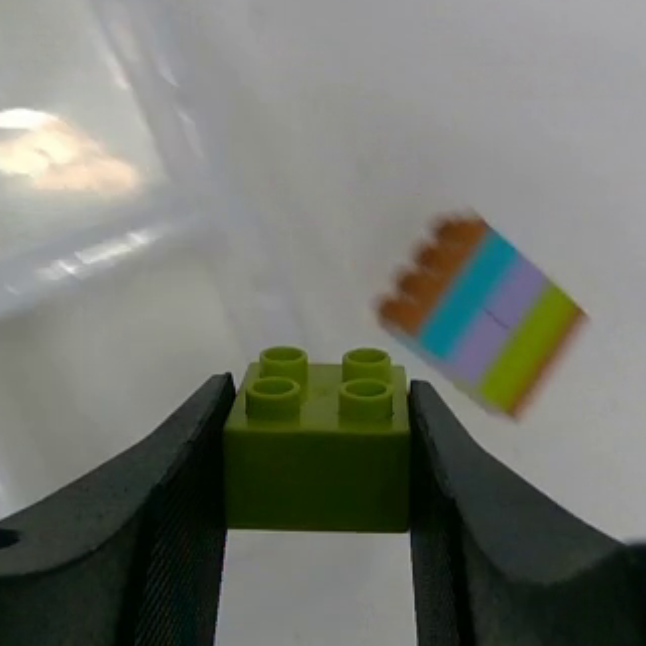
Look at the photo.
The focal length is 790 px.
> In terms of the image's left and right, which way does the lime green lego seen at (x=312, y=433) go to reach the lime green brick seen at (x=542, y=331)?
right
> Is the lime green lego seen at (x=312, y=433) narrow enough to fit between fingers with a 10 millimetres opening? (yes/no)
no
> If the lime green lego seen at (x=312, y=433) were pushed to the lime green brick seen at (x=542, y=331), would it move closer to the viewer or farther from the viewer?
farther
